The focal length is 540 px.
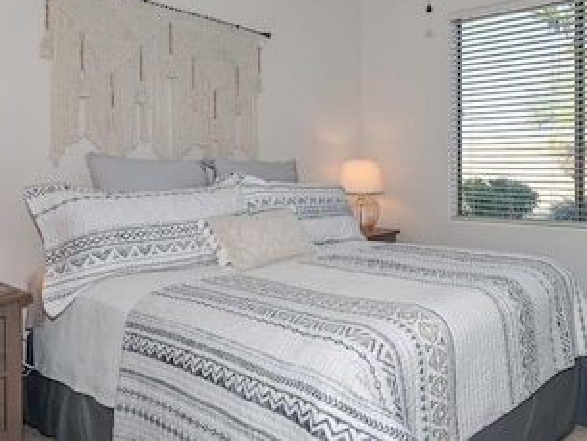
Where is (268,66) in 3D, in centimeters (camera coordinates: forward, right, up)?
(375, -15, 105)

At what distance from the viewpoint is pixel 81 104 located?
118 inches

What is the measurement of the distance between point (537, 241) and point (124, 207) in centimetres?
246

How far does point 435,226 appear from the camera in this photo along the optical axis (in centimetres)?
398

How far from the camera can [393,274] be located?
85.0 inches

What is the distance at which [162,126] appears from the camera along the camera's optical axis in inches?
128

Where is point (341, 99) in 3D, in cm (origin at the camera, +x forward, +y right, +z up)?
(425, 39, 96)

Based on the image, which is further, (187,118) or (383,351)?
(187,118)

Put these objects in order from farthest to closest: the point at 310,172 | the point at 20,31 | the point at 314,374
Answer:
the point at 310,172, the point at 20,31, the point at 314,374

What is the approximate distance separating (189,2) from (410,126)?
1.76m

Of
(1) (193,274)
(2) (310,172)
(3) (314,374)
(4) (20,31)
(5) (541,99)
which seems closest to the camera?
(3) (314,374)

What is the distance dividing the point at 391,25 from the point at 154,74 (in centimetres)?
190

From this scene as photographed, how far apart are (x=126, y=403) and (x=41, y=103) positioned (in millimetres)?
1612

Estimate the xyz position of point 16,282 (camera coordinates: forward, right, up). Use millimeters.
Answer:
(2878, -1212, -261)

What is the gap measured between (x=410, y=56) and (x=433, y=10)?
387 mm

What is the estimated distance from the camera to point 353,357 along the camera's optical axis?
1410 mm

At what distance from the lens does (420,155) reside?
13.2 feet

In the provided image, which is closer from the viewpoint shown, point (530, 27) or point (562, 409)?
point (562, 409)

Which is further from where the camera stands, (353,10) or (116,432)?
(353,10)

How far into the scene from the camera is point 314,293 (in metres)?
1.93

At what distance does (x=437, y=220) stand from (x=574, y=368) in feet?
6.09

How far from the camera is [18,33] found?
277 cm

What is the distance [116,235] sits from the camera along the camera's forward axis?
7.88 ft
